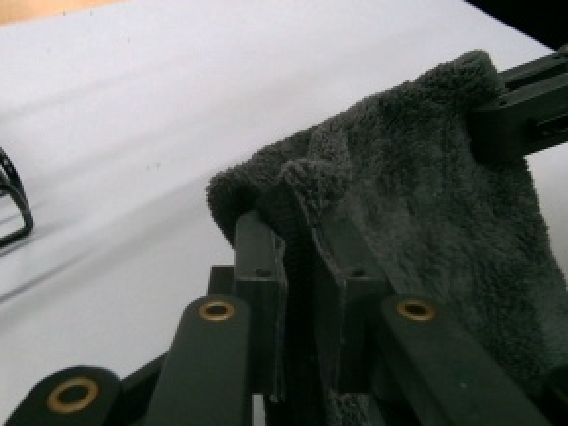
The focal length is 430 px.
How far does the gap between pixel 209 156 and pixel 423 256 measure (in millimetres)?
154

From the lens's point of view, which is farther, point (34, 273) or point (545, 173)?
point (545, 173)

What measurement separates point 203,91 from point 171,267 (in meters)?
0.145

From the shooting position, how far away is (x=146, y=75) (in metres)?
0.294

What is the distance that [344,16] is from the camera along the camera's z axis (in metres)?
0.415

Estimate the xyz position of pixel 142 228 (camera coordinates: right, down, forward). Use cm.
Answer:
(-7.3, 0.8, 21.4)

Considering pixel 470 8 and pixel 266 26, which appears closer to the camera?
pixel 266 26

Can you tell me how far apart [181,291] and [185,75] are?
0.574 ft

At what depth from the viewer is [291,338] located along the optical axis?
0.296 ft

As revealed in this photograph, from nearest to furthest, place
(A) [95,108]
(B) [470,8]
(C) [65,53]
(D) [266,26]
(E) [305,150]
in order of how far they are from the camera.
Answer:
(E) [305,150] < (A) [95,108] < (C) [65,53] < (D) [266,26] < (B) [470,8]

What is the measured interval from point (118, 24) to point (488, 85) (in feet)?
0.929

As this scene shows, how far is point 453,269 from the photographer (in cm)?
14.9

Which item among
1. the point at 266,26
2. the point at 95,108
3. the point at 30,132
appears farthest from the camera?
the point at 266,26

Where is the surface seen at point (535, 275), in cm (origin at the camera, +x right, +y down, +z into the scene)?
(8.6, 2.2, 15.4)

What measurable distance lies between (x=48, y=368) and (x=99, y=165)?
4.52 inches

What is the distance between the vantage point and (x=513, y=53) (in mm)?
438

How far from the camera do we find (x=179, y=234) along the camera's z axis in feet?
0.713

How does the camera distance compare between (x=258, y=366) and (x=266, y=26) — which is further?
(x=266, y=26)

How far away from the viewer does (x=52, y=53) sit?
28.7 cm

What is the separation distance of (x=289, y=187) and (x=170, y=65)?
0.255 meters

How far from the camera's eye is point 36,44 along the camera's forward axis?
289 millimetres

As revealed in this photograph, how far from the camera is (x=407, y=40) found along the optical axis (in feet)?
1.351

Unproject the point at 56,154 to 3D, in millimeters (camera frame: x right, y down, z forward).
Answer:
(-130, -34, 232)
